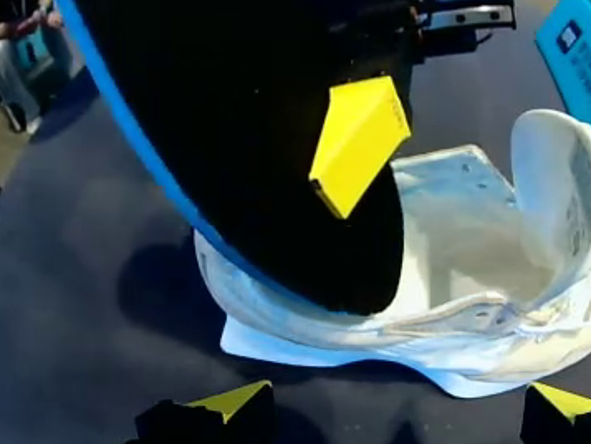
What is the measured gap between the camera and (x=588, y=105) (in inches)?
12.52

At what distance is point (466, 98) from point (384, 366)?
30.2 centimetres

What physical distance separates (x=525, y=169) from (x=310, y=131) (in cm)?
9.2

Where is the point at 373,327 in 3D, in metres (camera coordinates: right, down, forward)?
(0.029, 0.041, 0.129)

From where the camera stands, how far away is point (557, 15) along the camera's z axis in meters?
0.398

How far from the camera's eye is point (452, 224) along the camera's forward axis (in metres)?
0.164

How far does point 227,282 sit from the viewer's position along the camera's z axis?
0.457 ft

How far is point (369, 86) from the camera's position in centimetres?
10.0

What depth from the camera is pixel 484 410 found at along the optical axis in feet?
0.607

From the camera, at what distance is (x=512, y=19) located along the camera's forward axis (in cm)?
11.2

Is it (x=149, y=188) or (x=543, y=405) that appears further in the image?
(x=149, y=188)

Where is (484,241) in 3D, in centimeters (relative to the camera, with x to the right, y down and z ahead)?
(9.3, 0.8, 15.5)

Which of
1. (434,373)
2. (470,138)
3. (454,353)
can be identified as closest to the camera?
(454,353)

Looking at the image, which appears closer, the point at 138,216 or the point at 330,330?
the point at 330,330

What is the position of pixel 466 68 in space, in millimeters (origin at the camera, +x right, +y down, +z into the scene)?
(200, -202, 375)

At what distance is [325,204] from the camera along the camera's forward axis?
0.099 meters

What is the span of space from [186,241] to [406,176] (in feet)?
0.521

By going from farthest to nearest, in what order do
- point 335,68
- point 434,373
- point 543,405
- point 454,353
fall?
1. point 434,373
2. point 454,353
3. point 335,68
4. point 543,405

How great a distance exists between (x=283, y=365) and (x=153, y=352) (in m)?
0.088

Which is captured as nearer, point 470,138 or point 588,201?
point 588,201

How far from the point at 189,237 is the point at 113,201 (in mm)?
81

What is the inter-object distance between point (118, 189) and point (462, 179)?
0.254 m

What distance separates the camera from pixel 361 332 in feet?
0.430
